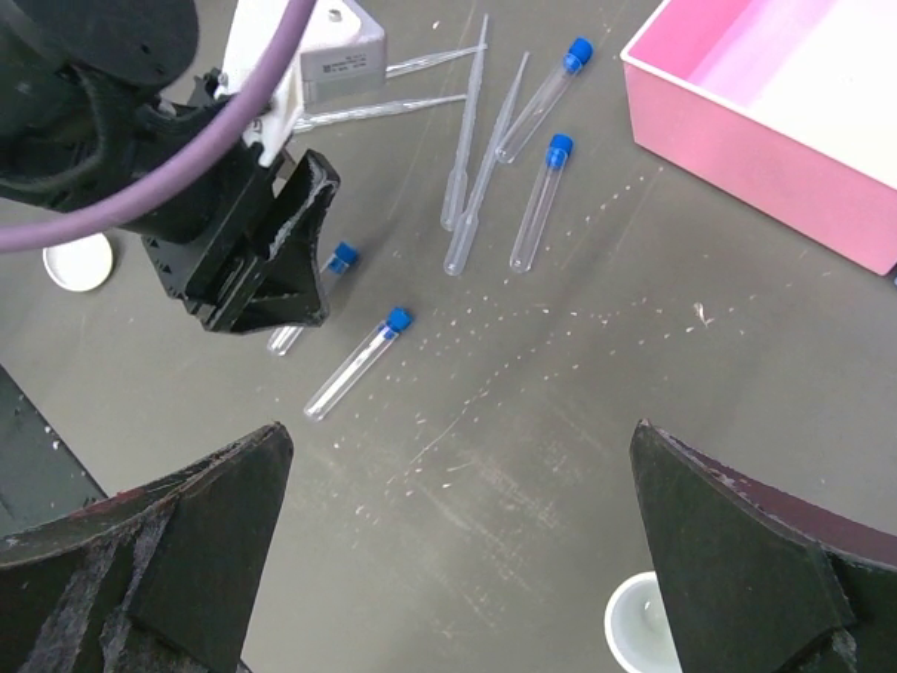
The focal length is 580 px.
1. On which side should I place a label so it stays clear of the pink bin at pixel (805,107), right or left?
Left
2. Scanning sideways across the image, starting from which edge, left or right, would the pink bin at pixel (805,107) turn up sooner?
Right
